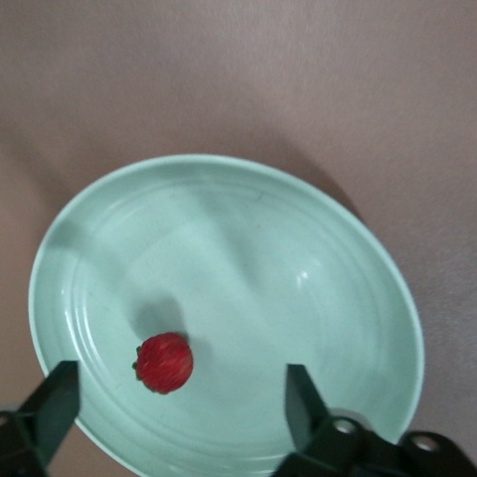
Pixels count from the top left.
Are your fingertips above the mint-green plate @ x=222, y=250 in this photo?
No

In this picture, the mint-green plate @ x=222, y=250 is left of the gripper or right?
Right

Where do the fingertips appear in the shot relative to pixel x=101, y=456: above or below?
Above

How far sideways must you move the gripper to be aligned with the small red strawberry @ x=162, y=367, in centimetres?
Left by 1.3 cm

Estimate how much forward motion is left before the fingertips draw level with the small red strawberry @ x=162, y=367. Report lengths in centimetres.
Roughly 3.6 cm

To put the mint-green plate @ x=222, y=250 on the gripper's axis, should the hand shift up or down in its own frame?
Up

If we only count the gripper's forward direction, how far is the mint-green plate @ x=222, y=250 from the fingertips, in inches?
Roughly 1.5 in

